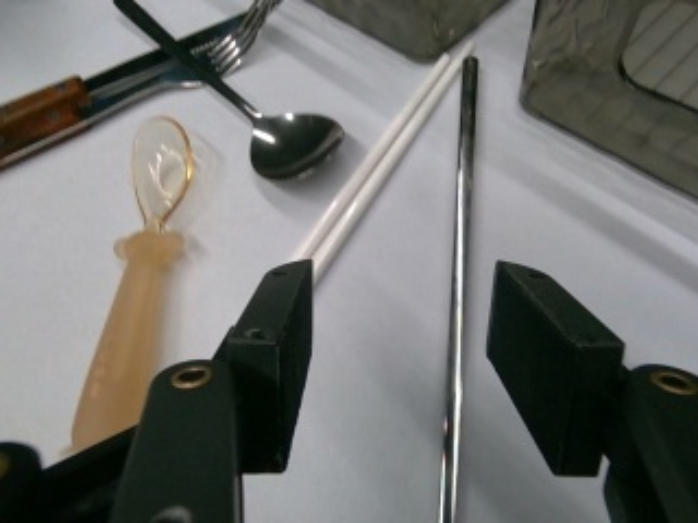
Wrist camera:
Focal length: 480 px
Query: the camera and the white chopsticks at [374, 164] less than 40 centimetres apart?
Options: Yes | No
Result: Yes
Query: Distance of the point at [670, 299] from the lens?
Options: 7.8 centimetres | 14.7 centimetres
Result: 14.7 centimetres
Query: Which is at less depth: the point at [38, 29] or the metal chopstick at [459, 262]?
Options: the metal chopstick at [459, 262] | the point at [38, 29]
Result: the metal chopstick at [459, 262]
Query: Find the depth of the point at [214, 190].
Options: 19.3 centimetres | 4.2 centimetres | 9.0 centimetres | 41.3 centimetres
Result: 19.3 centimetres
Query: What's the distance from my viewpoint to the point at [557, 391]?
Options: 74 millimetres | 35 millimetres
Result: 74 millimetres
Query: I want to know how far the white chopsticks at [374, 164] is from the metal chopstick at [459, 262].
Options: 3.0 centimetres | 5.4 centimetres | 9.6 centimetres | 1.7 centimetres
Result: 5.4 centimetres
